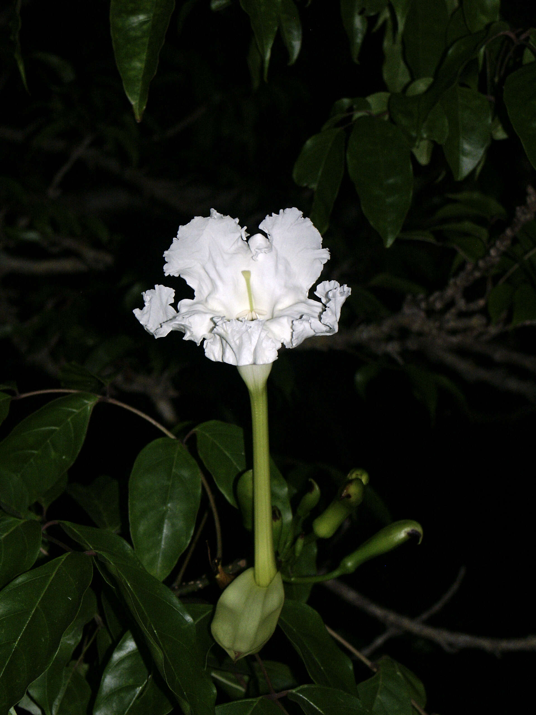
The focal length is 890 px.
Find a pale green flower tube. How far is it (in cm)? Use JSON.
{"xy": [262, 580], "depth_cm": 33.3}
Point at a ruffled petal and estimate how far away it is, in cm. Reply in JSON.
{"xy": [241, 343], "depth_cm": 30.9}
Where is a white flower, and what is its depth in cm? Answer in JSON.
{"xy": [245, 288], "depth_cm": 34.7}
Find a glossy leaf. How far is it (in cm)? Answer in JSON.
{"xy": [163, 504], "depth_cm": 35.5}
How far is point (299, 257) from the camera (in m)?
0.34
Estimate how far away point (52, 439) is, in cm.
36.9
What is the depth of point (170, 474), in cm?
36.1
